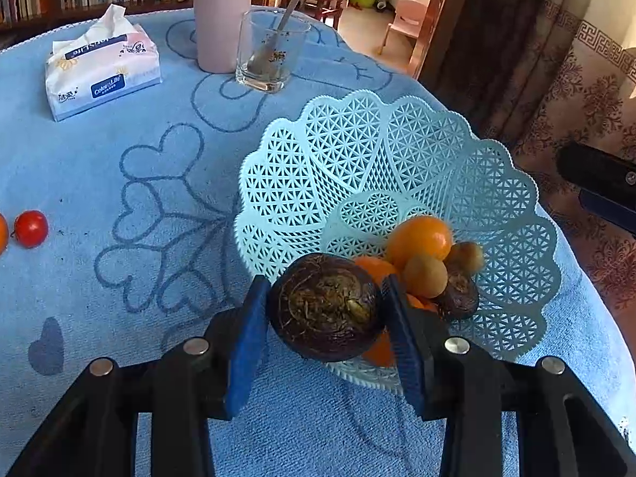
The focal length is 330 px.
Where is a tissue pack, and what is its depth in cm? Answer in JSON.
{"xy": [98, 68], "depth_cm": 24.9}
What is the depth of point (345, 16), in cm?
324.2
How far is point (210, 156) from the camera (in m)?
0.256
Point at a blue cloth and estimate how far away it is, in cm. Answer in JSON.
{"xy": [134, 182], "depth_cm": 22.2}
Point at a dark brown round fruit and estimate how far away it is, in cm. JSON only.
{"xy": [324, 303], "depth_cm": 10.2}
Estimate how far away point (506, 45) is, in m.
0.804
